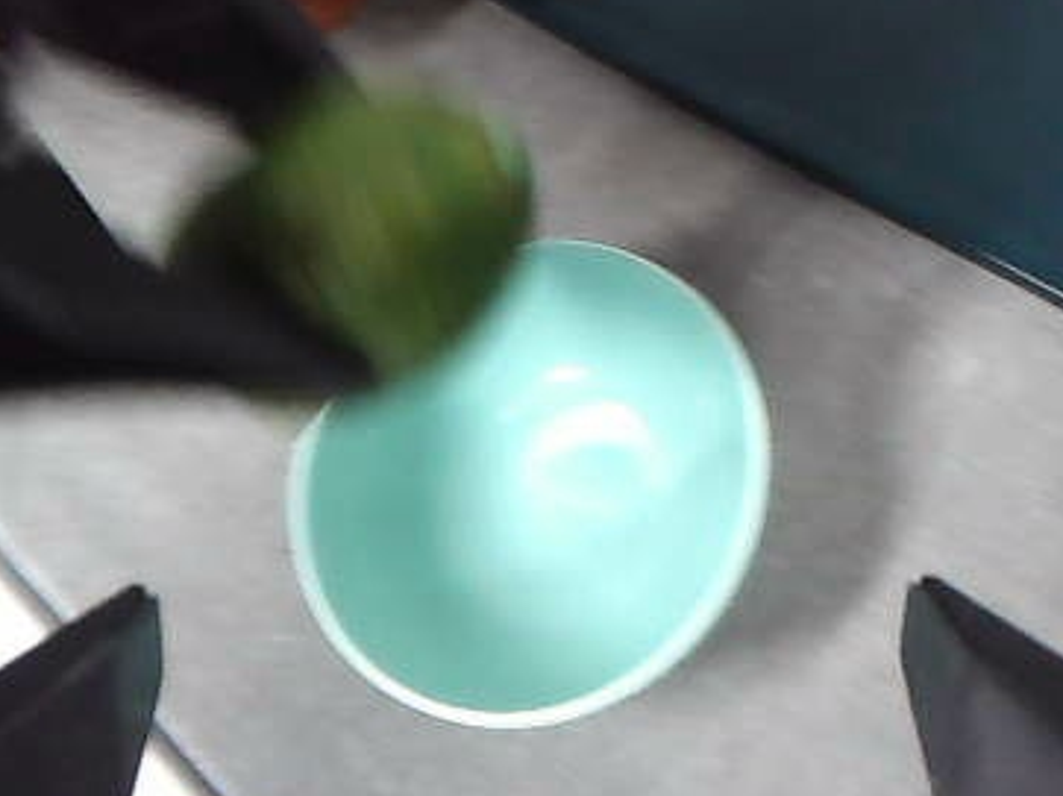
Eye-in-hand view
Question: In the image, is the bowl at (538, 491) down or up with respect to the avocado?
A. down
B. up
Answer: A

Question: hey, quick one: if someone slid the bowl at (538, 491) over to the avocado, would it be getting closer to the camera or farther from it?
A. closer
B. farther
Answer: A

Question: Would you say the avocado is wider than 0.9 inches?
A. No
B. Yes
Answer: B

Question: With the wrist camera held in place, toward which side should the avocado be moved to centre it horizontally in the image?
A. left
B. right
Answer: B

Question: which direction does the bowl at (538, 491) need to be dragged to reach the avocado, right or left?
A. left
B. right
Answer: A

